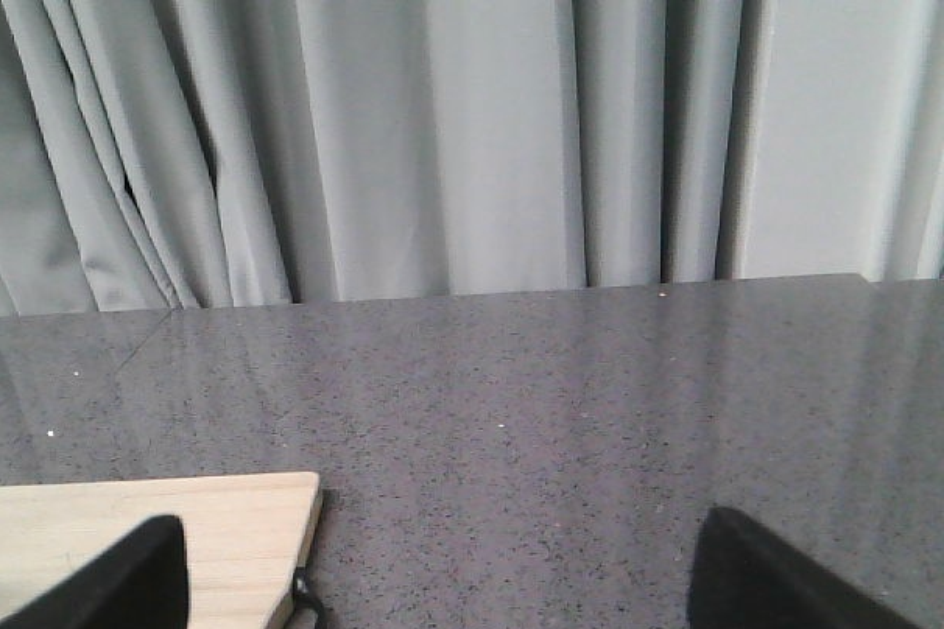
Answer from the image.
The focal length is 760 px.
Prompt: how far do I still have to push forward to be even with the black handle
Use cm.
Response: 22.6 cm

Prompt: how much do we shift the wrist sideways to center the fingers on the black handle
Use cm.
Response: Left: 7.2 cm

